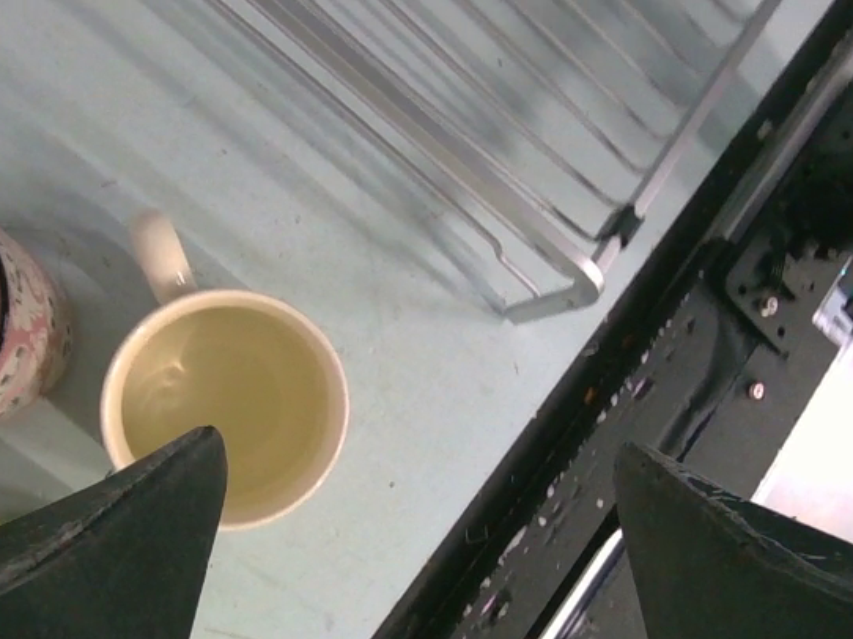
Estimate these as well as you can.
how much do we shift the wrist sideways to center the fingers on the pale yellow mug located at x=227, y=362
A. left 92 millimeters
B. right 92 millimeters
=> A. left 92 millimeters
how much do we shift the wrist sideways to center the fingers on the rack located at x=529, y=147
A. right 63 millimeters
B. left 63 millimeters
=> A. right 63 millimeters
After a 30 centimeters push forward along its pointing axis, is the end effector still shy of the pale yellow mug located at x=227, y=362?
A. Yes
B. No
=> B. No
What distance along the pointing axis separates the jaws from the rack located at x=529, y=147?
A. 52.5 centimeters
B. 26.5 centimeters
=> B. 26.5 centimeters
